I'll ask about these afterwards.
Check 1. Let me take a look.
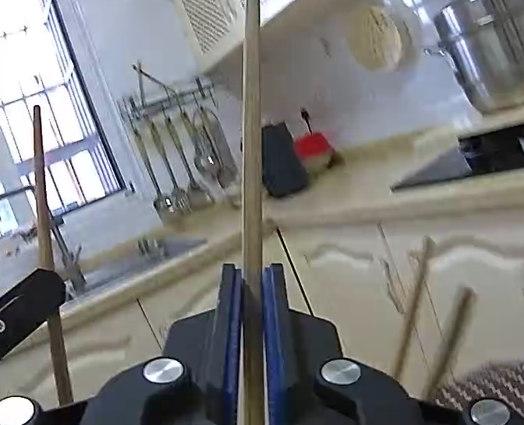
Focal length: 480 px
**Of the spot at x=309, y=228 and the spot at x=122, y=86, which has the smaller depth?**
the spot at x=309, y=228

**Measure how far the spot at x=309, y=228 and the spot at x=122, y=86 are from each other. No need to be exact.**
98 cm

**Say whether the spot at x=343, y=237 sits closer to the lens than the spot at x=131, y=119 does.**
yes

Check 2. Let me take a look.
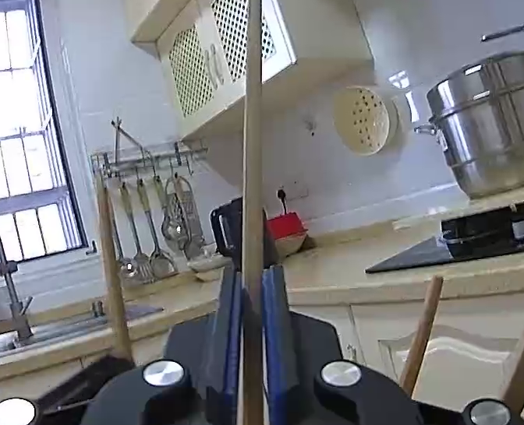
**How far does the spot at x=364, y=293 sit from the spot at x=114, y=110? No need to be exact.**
128 cm

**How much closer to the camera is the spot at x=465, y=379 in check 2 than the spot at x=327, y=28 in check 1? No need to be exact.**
93 cm

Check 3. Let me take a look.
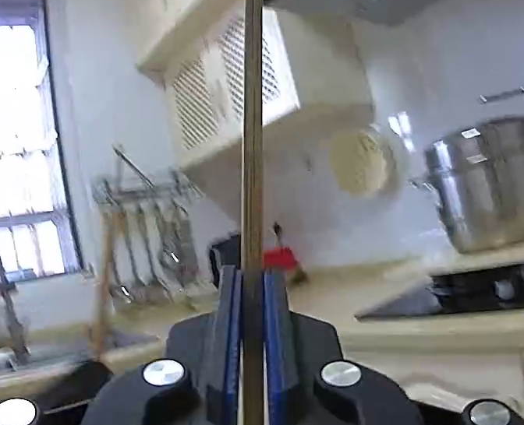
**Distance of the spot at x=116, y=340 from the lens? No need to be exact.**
137 cm

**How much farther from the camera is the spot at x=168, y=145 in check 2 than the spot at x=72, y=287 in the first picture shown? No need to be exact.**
36 cm

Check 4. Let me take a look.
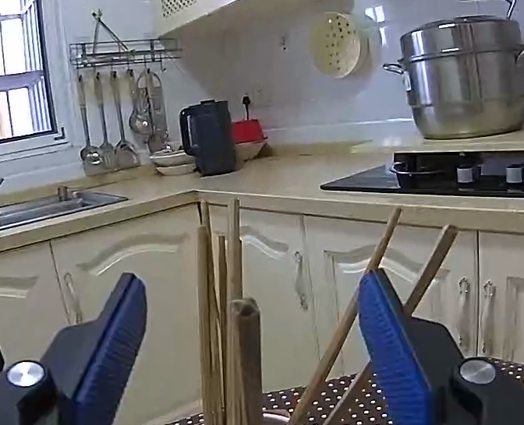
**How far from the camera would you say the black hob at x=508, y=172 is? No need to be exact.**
75 cm

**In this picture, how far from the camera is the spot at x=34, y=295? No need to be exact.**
106 cm

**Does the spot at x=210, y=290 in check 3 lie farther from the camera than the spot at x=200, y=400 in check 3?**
yes

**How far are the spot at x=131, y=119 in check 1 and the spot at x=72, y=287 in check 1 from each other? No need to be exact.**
67 cm

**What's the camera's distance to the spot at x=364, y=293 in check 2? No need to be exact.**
86 cm

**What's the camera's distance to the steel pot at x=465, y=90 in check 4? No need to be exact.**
89 cm

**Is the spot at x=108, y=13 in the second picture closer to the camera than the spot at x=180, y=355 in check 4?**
no

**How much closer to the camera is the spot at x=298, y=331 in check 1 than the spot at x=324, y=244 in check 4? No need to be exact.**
90 cm

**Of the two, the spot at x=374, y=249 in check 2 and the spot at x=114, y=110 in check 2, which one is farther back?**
the spot at x=114, y=110 in check 2

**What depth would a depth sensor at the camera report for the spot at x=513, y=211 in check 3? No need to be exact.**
84 cm

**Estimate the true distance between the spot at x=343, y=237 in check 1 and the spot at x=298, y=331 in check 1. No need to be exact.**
103 cm

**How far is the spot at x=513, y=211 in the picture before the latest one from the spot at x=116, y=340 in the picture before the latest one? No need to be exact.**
113 cm

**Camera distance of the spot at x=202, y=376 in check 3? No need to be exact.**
9 cm

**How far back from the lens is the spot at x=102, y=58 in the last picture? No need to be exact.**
168 cm

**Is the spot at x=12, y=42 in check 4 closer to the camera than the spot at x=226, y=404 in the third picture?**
no

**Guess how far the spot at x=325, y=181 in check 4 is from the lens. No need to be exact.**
115 cm

